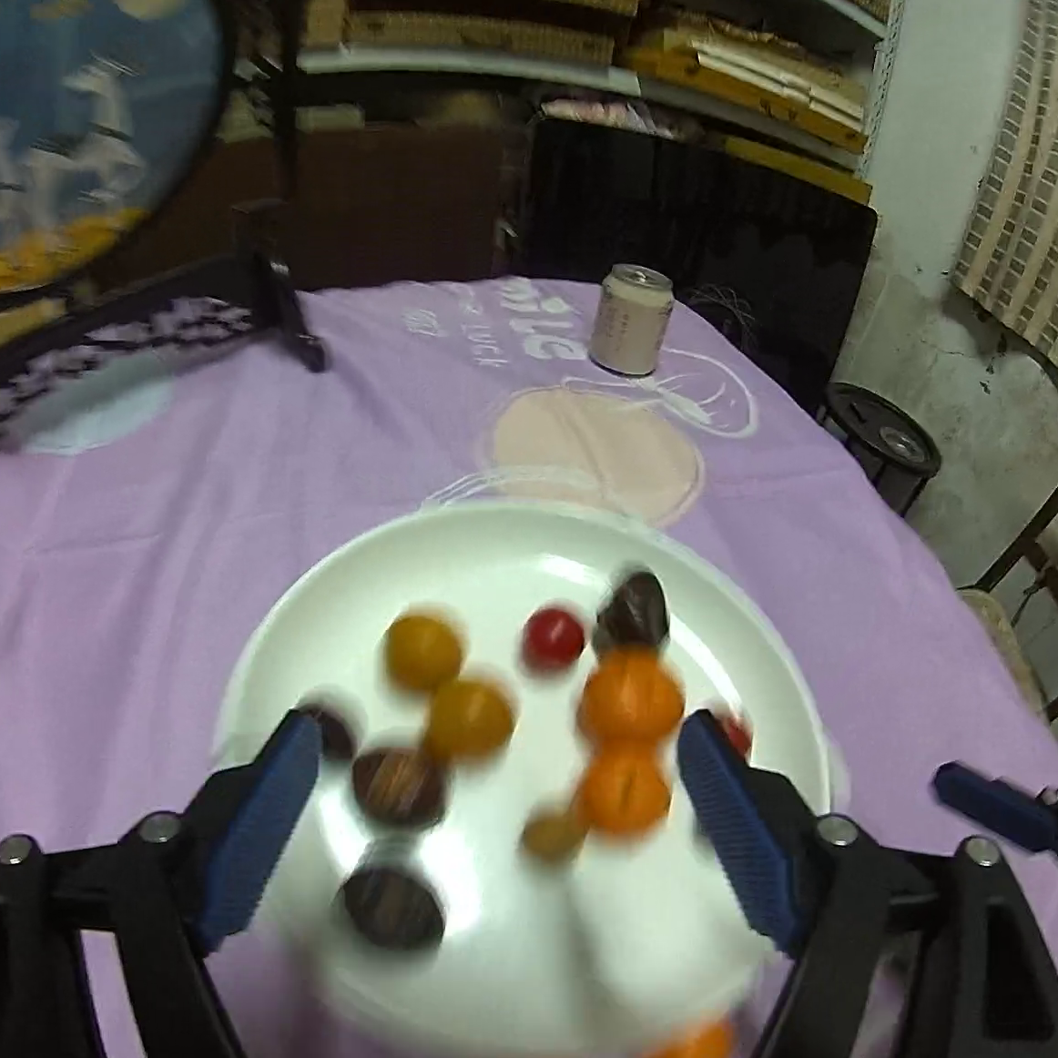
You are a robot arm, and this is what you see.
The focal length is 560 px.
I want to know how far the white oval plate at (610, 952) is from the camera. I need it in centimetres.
approximately 17.6 centimetres

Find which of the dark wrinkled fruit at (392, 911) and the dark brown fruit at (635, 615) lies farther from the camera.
the dark brown fruit

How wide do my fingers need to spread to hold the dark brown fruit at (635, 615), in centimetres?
approximately 3.1 centimetres

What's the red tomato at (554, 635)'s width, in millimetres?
approximately 28 millimetres

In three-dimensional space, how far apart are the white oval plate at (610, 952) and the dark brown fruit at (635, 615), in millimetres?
approximately 144 millimetres

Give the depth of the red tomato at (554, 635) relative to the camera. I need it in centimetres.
approximately 24.6 centimetres

